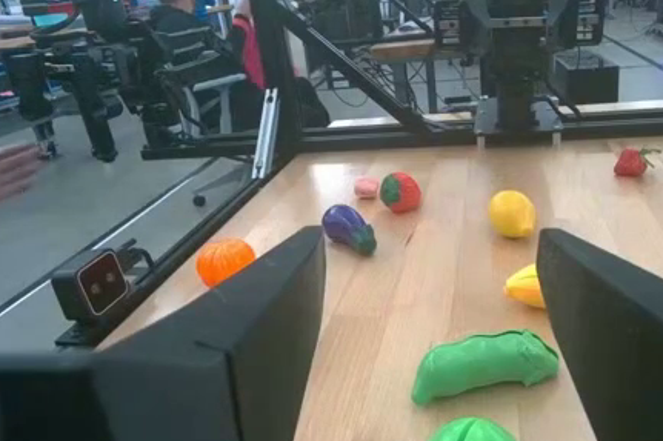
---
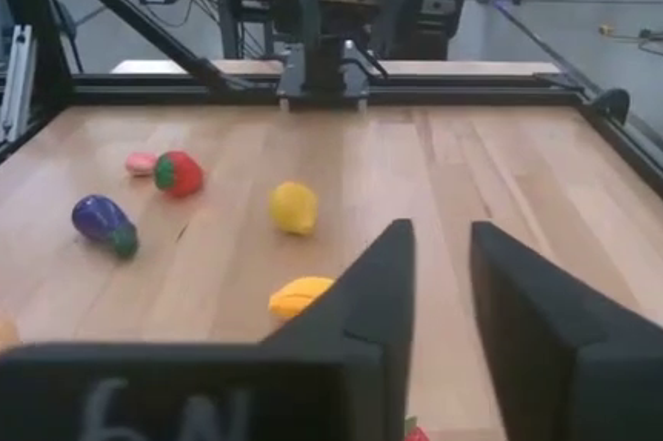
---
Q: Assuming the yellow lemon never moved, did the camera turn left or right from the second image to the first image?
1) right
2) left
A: 2
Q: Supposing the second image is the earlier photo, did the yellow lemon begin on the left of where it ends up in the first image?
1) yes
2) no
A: 1
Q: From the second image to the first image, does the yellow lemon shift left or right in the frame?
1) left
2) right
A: 2
